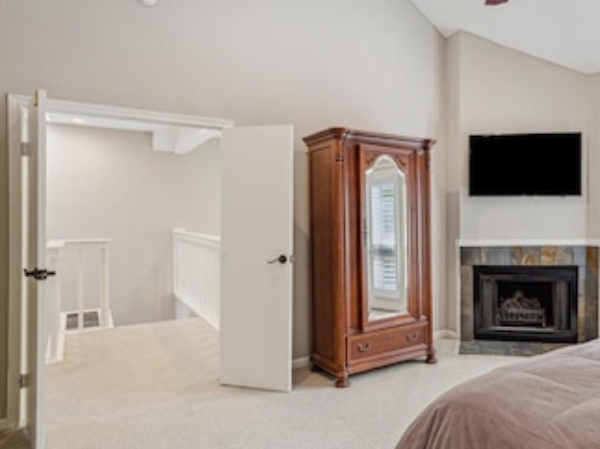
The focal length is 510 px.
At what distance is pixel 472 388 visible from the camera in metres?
1.42

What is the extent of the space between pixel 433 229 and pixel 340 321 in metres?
1.42

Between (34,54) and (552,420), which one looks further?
(34,54)

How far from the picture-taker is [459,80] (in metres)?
4.59

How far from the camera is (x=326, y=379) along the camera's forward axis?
3.99 metres

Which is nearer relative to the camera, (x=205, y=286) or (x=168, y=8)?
(x=168, y=8)

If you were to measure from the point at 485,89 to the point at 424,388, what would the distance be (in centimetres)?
277

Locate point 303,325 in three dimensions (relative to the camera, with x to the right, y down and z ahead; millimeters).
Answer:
(66, 824, 4287)

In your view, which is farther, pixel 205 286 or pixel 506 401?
pixel 205 286

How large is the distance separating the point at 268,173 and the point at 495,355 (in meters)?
2.51

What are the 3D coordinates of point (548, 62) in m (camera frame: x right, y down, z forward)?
(2.34, -1.54, 4.43)

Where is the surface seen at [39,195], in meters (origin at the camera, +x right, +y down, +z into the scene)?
(-1.29, -0.15, 3.00)

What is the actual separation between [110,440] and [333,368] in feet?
4.90

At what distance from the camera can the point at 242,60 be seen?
407 cm

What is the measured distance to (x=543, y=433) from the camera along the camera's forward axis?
1122 mm

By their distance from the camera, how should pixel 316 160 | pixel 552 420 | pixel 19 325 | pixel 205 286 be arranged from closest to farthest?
pixel 552 420, pixel 19 325, pixel 316 160, pixel 205 286

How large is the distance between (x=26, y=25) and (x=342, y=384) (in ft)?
10.1

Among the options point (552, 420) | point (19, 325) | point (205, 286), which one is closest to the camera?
point (552, 420)

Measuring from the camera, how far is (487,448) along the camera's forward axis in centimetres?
122

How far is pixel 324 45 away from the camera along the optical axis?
4327mm

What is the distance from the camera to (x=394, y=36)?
4.61 meters

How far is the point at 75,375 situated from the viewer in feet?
14.4

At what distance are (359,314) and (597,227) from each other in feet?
7.89
